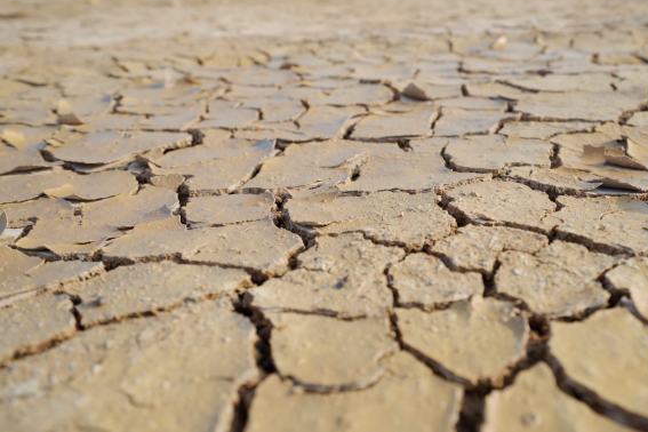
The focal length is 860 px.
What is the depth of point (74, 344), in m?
0.438
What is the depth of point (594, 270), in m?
0.481
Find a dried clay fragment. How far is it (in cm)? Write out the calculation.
Position in the image: (209, 246)
Edge pixels: (109, 244), (303, 246)
Size in the image = sqrt((303 - 109)^2 + (246 - 244)^2) = 194 px
Actual size: about 12.0 cm
Distance = focal length * actual size / size in the image = 860 * 12.0 / 194 = 53.2 cm
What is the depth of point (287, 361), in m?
0.422
